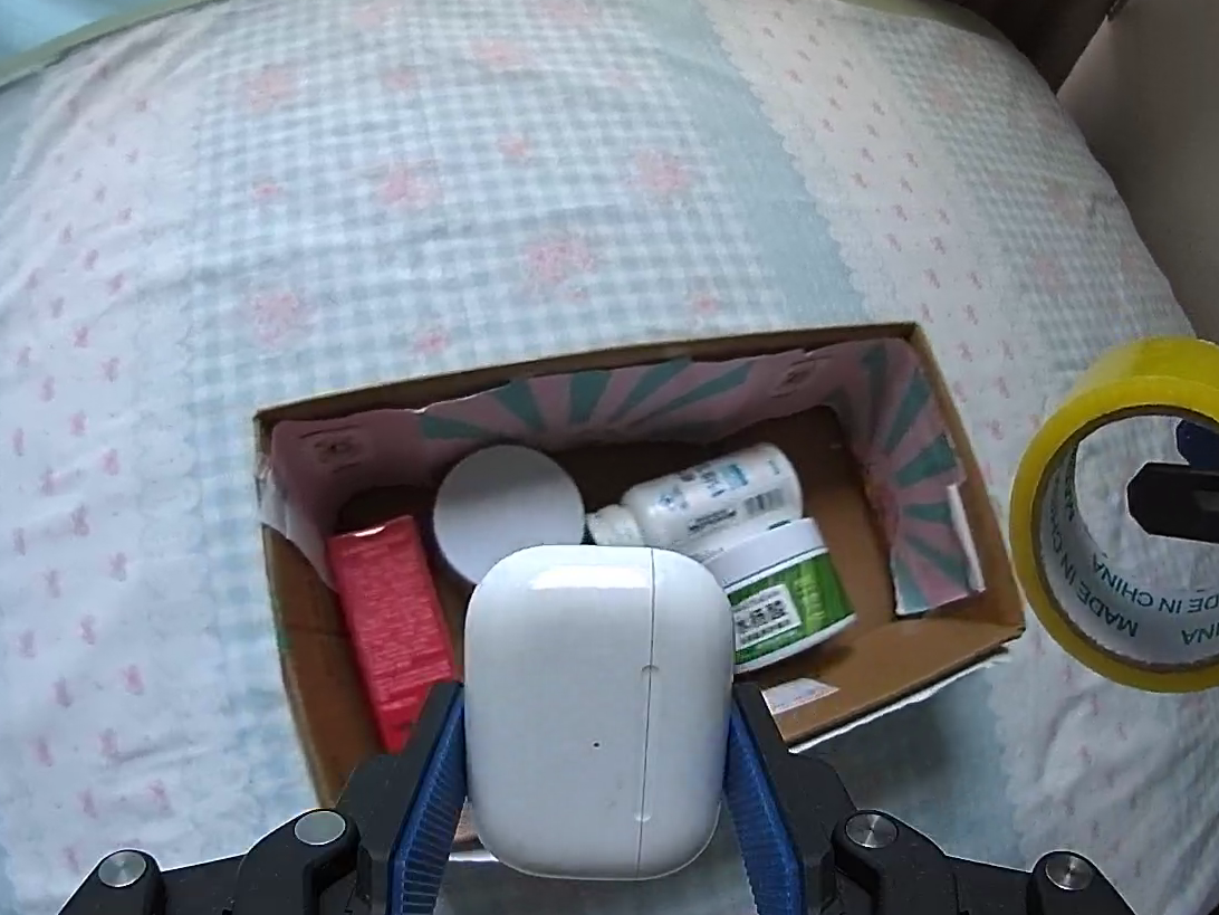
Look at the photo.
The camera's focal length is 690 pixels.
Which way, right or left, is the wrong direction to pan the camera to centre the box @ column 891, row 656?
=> left
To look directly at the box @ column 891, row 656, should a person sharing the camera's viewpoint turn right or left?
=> right
